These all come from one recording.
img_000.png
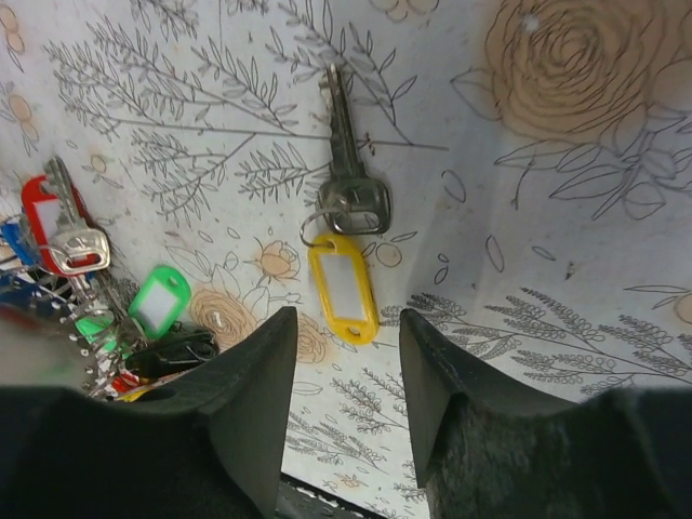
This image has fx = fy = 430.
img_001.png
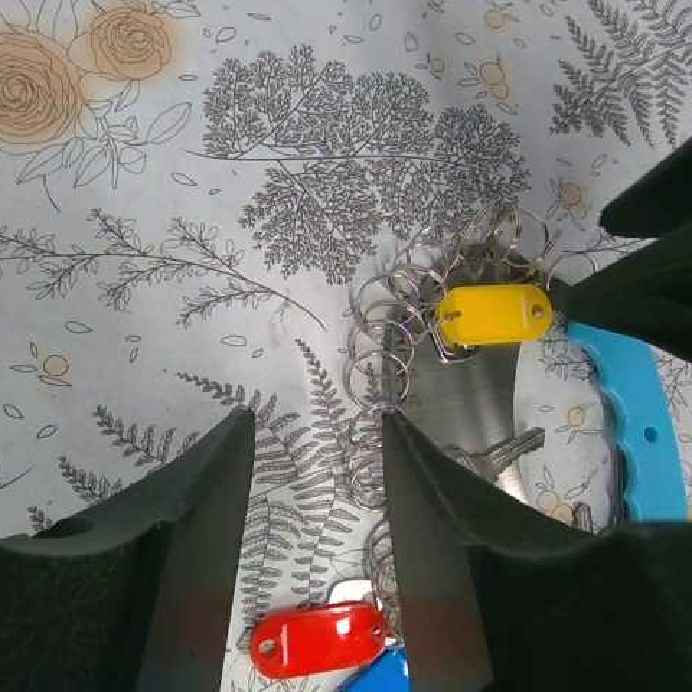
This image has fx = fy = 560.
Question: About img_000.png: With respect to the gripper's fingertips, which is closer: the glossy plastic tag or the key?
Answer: glossy plastic tag

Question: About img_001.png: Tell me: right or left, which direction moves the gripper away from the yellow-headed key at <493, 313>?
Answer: left

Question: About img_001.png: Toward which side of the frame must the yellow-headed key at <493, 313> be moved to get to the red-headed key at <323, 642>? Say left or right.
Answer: left

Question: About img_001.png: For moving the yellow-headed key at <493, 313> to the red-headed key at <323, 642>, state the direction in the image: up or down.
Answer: down

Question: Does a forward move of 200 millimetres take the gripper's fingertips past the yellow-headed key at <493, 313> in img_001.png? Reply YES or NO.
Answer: YES

